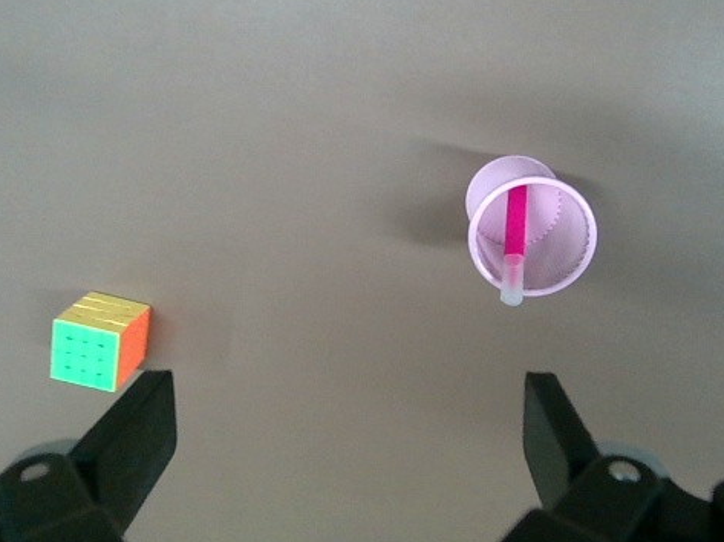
**Question:** Which sideways nudge to the colour cube at (101, 333) is the risky one with the pink cup nearby, right or left from the camera's view?
**Answer:** right

**Question:** With a barrier placed midway between the pink cup and the colour cube at (101, 333), which side of it in the image, right or left, would the arm reach to grab the colour cube at (101, 333)?
**Answer:** left

